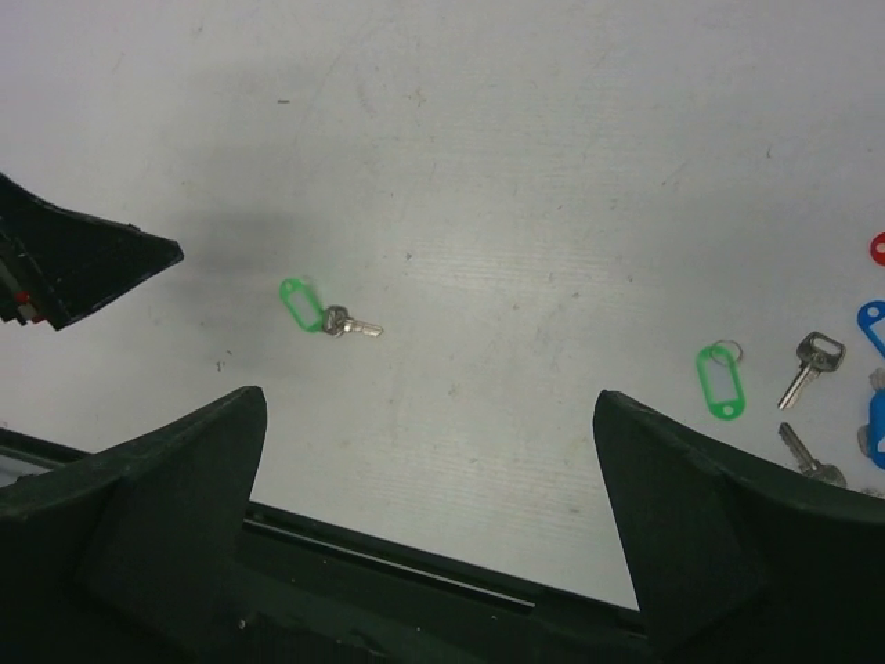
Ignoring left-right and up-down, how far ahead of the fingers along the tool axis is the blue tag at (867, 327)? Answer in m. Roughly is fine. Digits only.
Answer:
0.13
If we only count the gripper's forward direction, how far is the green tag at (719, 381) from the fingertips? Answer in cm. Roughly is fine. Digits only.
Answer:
12
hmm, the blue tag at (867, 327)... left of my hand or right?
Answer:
right
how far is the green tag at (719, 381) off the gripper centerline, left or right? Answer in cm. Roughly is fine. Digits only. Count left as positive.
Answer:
-18
